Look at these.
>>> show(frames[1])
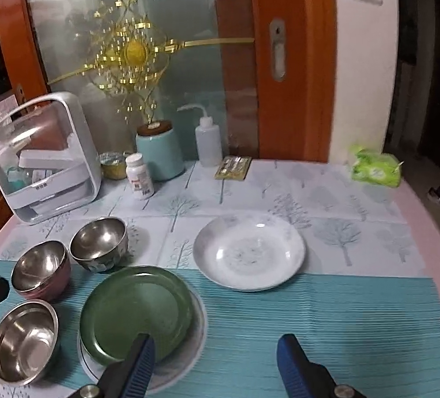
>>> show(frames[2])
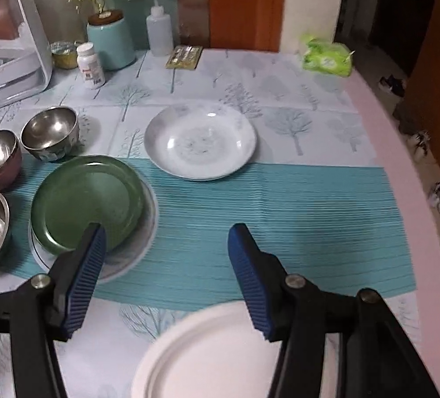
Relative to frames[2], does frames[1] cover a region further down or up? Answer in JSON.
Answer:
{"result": "up"}
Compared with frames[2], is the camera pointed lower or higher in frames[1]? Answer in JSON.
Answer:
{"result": "higher"}
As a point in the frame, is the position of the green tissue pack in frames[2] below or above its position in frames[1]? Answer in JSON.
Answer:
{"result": "above"}
